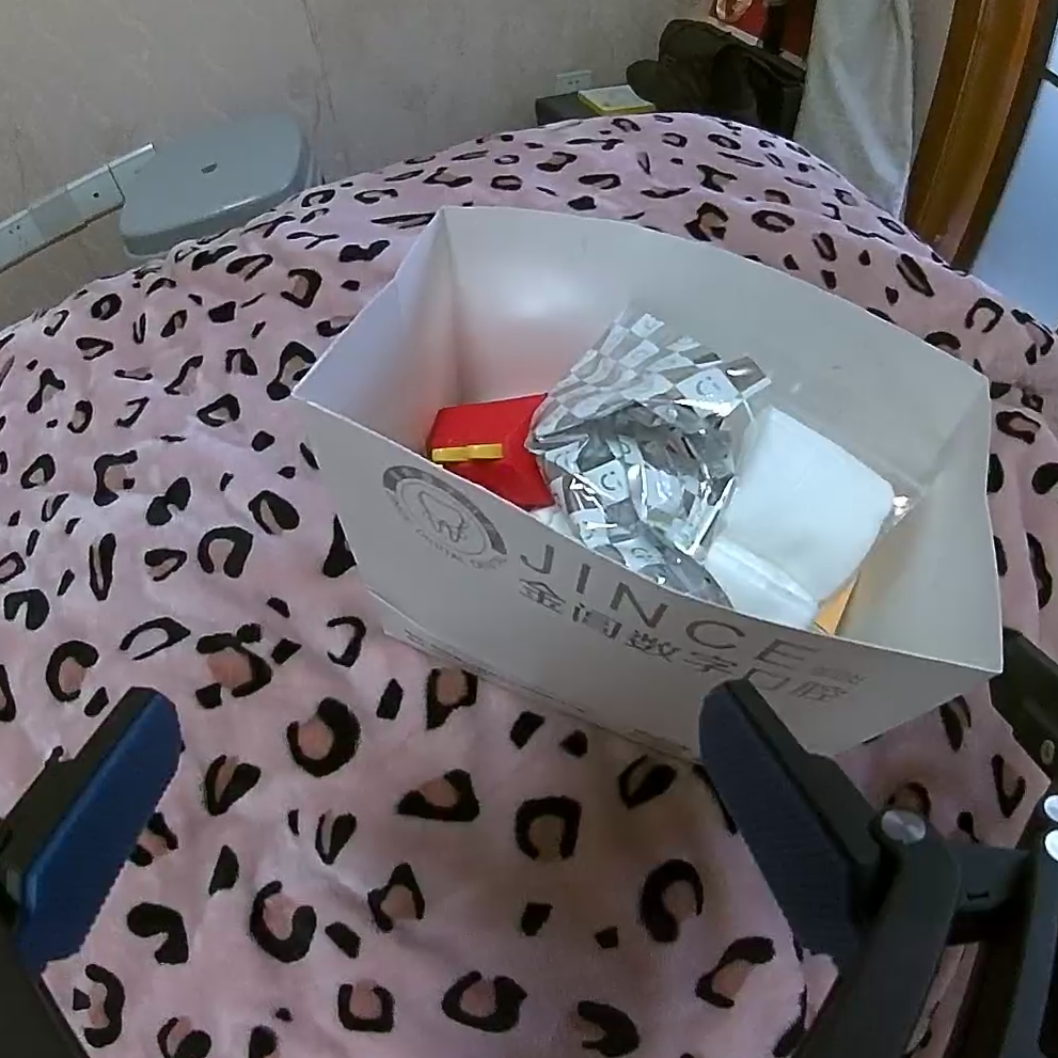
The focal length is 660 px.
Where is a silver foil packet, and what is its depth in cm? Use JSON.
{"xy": [640, 436], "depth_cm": 18.2}
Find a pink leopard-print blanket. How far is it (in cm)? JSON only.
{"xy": [414, 917], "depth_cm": 23.7}
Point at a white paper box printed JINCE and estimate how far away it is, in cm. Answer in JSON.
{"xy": [503, 296], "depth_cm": 24.0}
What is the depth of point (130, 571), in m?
0.33
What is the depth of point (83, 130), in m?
0.86
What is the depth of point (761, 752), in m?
0.09
